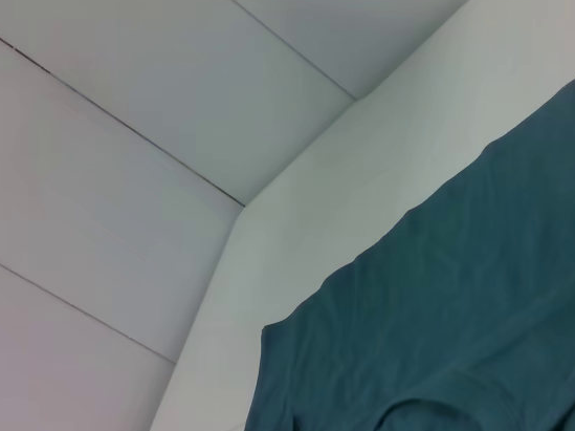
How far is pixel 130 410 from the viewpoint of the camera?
1.060m

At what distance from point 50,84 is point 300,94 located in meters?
0.489

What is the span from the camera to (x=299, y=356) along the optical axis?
0.707 meters

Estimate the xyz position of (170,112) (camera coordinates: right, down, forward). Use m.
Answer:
(-0.227, -0.199, 1.236)

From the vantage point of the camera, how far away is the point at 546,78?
0.606 meters

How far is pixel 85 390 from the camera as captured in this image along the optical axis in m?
1.034

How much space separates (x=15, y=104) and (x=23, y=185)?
163mm

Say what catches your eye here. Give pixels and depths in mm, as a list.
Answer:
- blue shirt (486,308): 478 mm

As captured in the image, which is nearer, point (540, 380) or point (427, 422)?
point (540, 380)

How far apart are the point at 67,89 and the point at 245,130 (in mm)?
360

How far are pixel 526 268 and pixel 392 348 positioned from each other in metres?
0.146

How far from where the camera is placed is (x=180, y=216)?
50.52 inches

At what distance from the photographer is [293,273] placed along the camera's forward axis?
2.906 feet

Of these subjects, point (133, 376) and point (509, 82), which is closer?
point (509, 82)

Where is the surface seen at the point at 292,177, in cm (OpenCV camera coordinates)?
(1.0, -7.1, 118.6)

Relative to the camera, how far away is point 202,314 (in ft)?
3.817

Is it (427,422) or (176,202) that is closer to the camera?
(427,422)

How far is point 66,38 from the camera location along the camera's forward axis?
45.69 inches
